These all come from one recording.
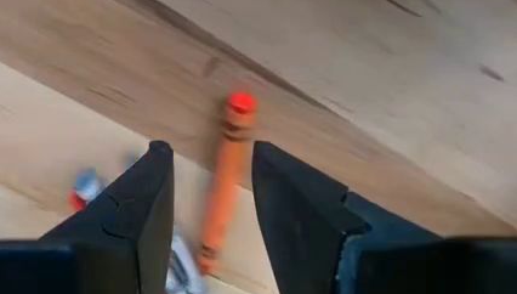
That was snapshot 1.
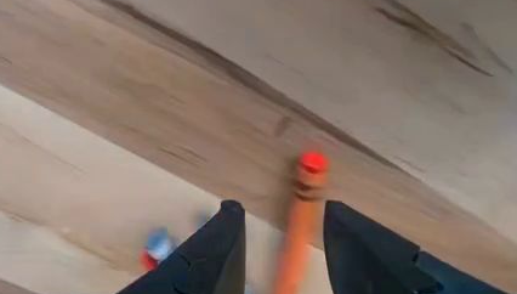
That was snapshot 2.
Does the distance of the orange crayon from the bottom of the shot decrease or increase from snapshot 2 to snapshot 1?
Increase.
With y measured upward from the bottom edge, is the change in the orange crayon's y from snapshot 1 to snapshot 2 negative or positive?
Negative.
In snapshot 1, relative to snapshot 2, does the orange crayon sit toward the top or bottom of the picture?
Top.
